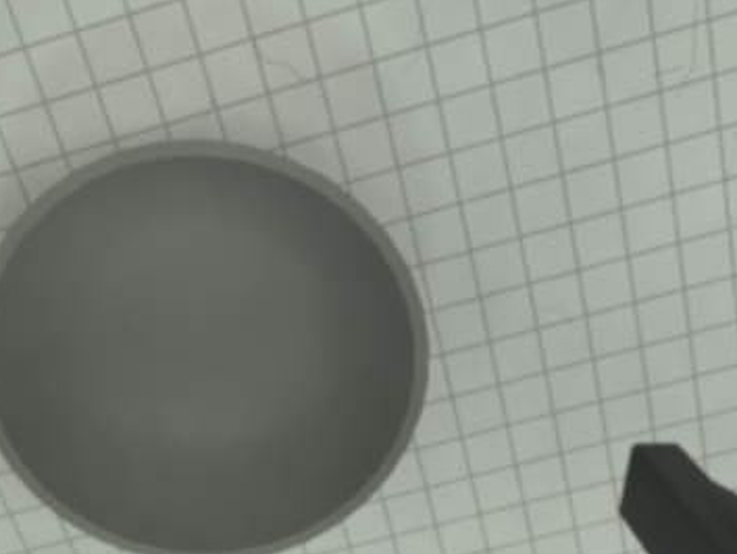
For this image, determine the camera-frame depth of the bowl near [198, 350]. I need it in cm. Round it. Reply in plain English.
The bowl near [198, 350] sits 18cm from the camera.
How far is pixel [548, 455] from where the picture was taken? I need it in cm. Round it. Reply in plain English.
The range from the camera to pixel [548, 455] is 21cm.
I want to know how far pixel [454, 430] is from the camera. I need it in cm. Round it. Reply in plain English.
The depth of pixel [454, 430] is 20cm.
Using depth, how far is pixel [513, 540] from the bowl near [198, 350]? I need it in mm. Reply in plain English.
Between pixel [513, 540] and the bowl near [198, 350], the distance is 96mm.
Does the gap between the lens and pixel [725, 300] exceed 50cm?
no
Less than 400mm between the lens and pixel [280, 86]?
yes
